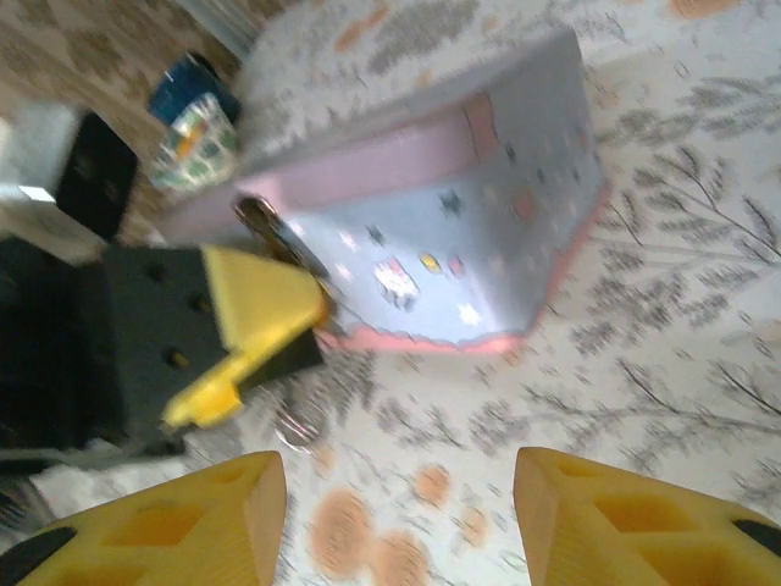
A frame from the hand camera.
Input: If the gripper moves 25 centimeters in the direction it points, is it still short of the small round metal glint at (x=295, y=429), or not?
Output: no
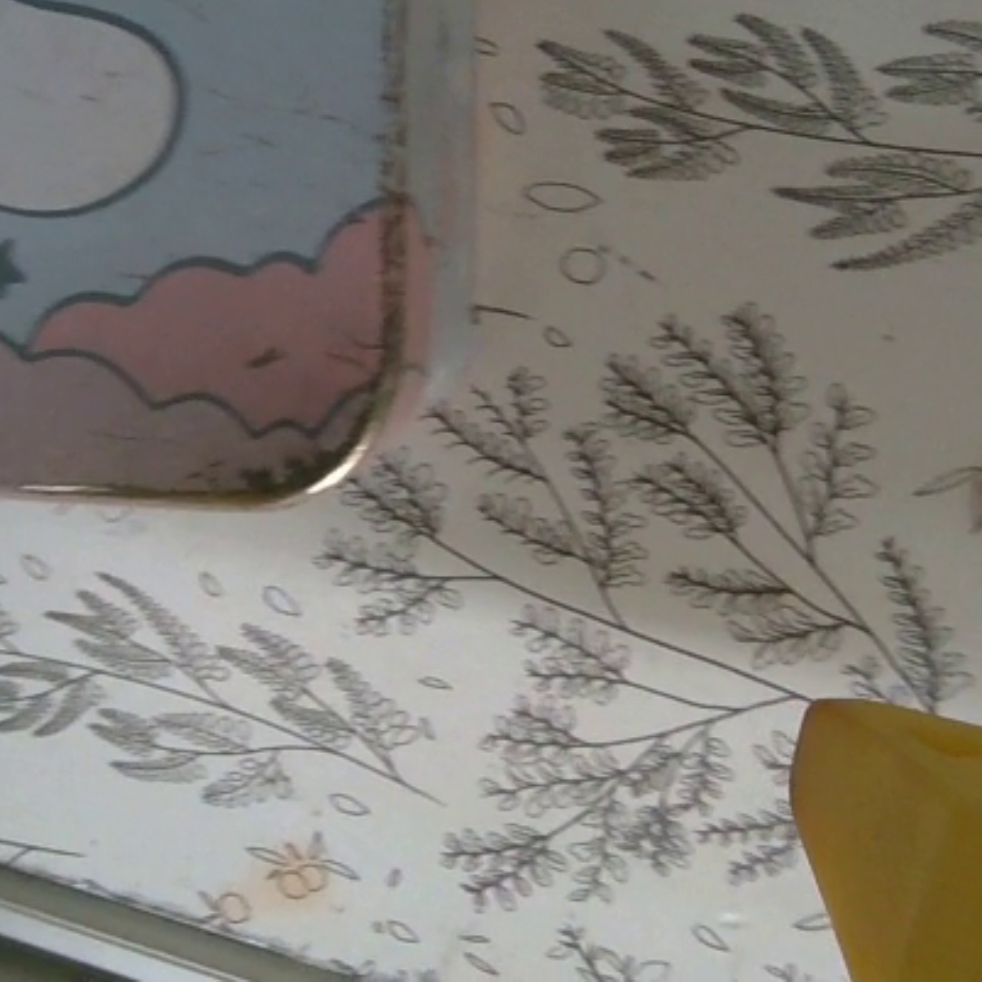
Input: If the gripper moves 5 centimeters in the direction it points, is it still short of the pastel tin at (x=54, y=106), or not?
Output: no
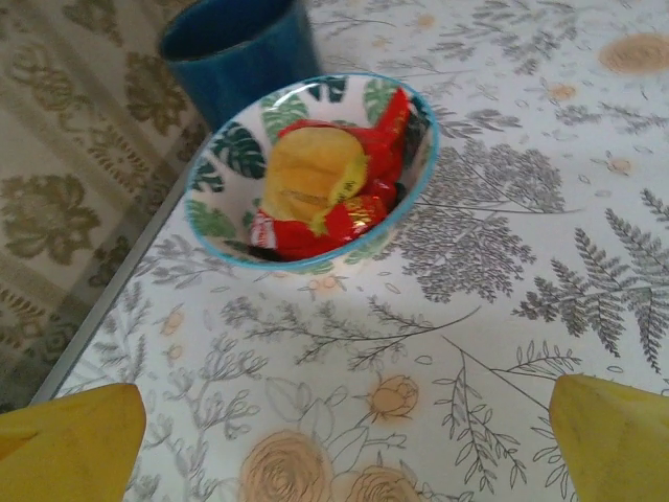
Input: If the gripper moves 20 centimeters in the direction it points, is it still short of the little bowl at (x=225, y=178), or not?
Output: no
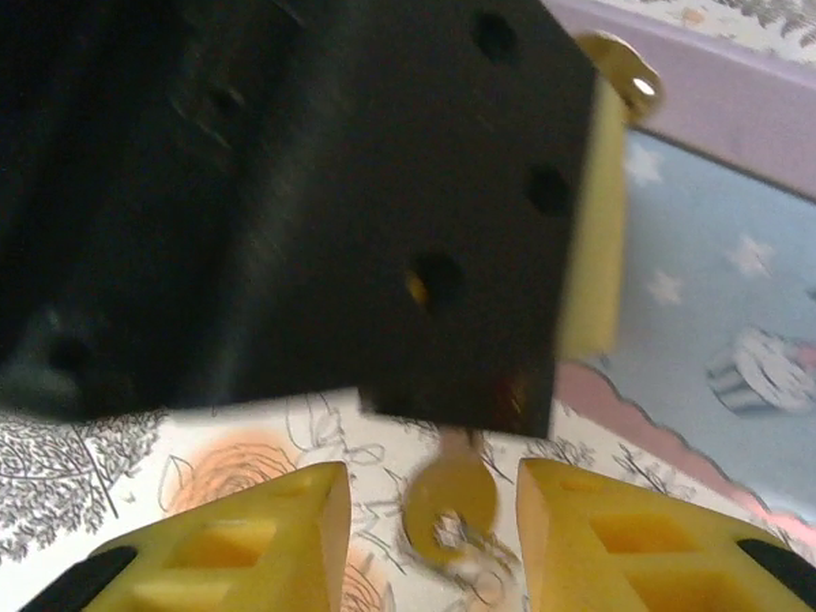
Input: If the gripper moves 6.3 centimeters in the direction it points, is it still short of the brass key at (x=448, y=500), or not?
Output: no
